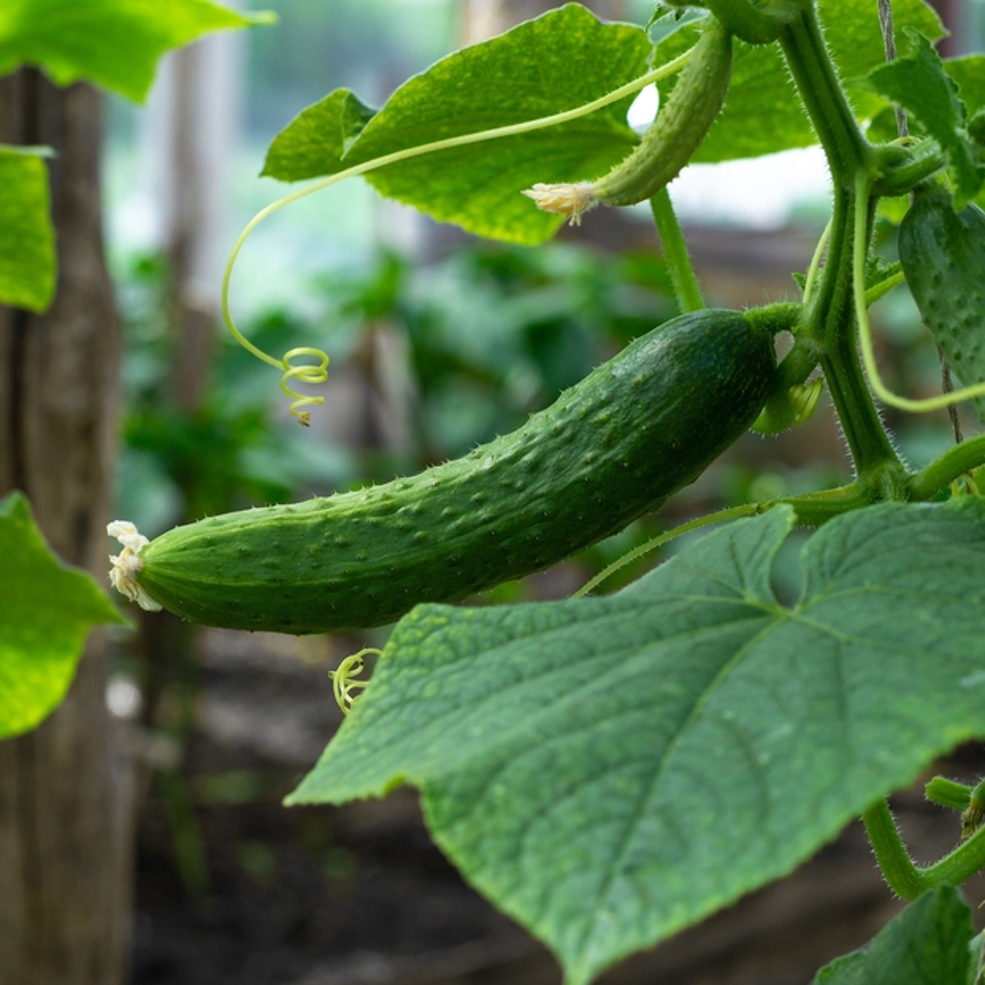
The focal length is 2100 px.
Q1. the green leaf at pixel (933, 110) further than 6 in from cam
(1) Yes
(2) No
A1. 1

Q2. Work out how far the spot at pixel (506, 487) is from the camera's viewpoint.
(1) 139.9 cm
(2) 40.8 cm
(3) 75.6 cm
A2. 2

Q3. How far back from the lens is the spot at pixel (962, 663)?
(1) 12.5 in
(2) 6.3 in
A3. 1

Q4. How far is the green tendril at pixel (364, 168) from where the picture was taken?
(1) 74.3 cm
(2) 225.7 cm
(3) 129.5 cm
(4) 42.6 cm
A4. 4

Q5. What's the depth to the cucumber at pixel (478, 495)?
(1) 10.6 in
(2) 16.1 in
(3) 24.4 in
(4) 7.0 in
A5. 2

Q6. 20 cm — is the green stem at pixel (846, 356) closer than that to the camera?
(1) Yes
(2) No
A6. 2

